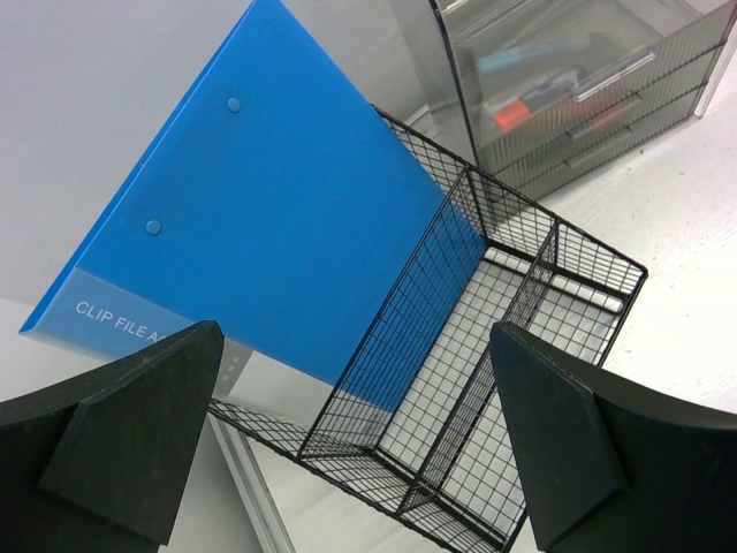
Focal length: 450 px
In camera coordinates, the surface at <589, 273> has a depth of 469 mm.
Comparing how far the surface at <655, 53> and the surface at <217, 304> are from the camera, the farther is the surface at <655, 53>.
Straight-line distance, the surface at <366, 93> to the surface at <445, 301>: 304 mm.
The surface at <200, 91> sits 249 mm from the camera.
